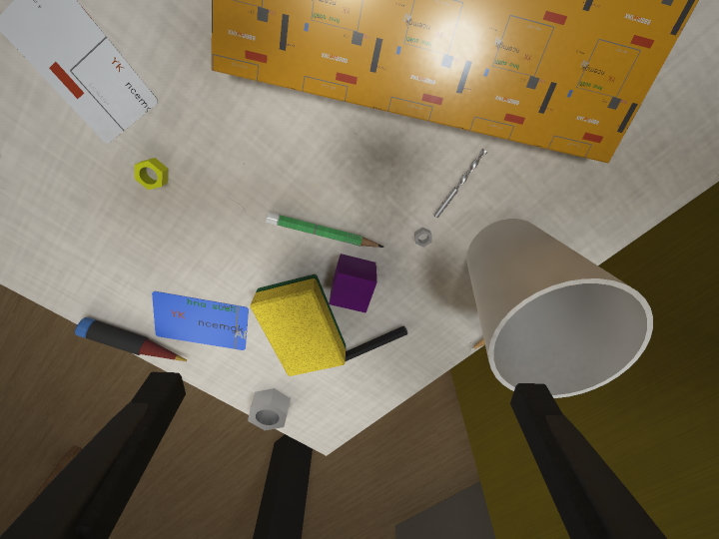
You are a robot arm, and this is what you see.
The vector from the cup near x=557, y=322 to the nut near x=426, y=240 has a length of one hundred fourteen millimetres.
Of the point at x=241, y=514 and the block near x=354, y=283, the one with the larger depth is the point at x=241, y=514.
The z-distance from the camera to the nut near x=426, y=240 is three hundred one millimetres.
